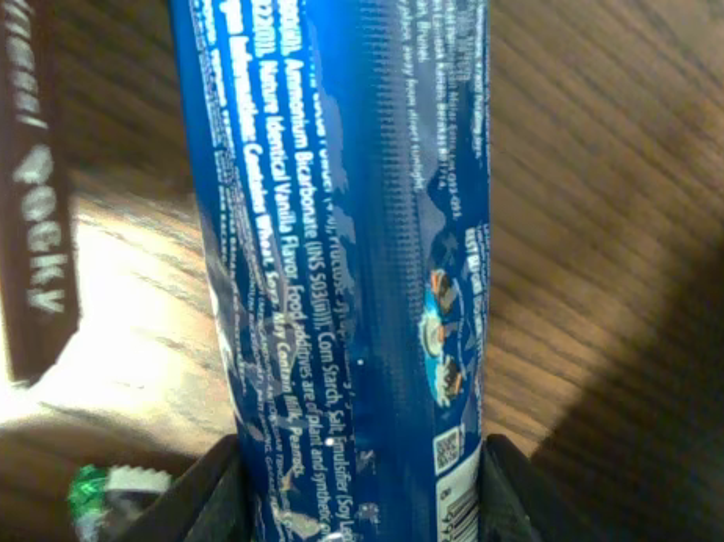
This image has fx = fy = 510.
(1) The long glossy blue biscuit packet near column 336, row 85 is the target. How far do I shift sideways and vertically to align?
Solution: 0.1 in to the left / 2.6 in up
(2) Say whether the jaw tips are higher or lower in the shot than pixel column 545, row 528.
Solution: higher
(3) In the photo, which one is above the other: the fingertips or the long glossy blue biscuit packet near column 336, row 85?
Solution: the long glossy blue biscuit packet near column 336, row 85
